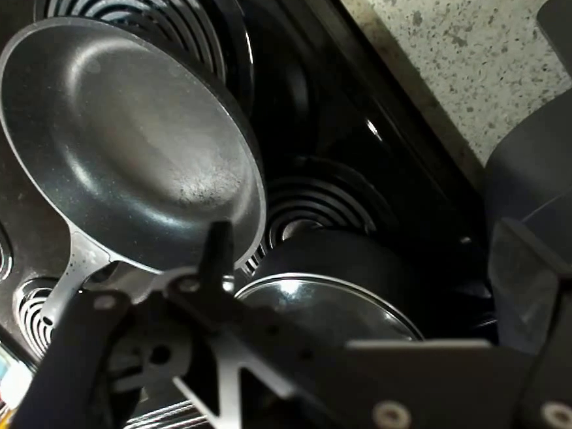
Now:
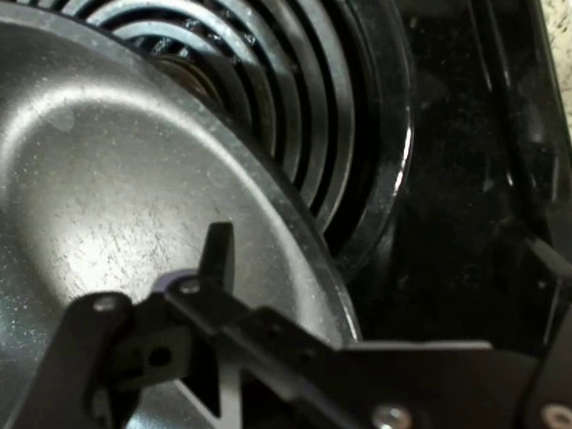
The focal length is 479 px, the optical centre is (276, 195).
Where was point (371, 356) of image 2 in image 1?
on the gripper
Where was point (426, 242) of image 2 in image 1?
[275, 73]
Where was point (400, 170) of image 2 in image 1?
[247, 40]
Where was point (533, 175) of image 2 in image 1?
[302, 19]
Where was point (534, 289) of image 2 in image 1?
on the gripper
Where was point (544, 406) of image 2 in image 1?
on the gripper
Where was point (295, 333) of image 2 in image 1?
on the gripper
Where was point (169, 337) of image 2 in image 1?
on the gripper
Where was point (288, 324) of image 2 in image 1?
on the gripper
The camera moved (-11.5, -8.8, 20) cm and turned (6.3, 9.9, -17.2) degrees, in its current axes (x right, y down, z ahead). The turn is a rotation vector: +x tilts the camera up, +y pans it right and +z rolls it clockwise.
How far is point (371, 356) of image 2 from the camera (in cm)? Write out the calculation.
Same point in image 1: it moves with the camera, so can't triangulate
Depth by eye ~ 9.3 cm
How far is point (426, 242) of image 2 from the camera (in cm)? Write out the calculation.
Same point in image 1: (275, 73)
Lens distortion: small
With the camera's turn undone = (275, 73) rotated by (-6.3, -9.9, 17.2) degrees = (222, 119)
Shift in x = 222 - 426 = -204 px
Pixels from centre = 222 - 276 = -54 px
Depth = (focal length * move right - pixels from centre * move ahead) / shift = (479 * (-11.5) - (-54) * 20) / (-204) = (-5508.5 - (-1080)) / (-204) = -4428.5 / (-204) = 21.7 cm
